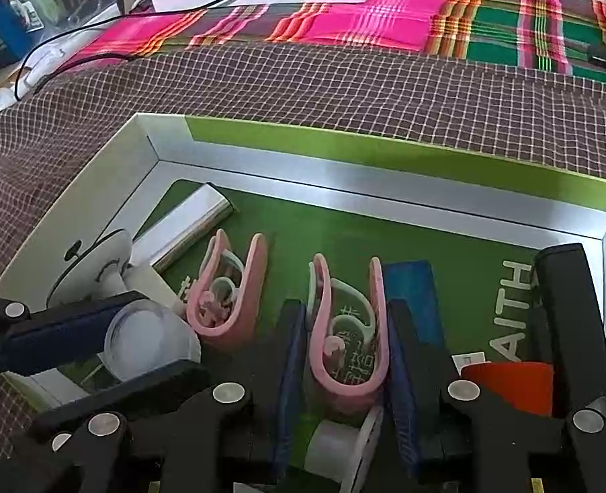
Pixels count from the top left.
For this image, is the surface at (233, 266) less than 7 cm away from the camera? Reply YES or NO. NO
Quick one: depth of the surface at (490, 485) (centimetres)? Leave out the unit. 5.3
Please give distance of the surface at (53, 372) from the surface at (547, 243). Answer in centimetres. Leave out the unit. 22.0
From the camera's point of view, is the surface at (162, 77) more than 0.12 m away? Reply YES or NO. YES
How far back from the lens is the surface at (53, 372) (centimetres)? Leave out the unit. 15.6
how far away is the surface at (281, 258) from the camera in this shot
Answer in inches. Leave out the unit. 6.7
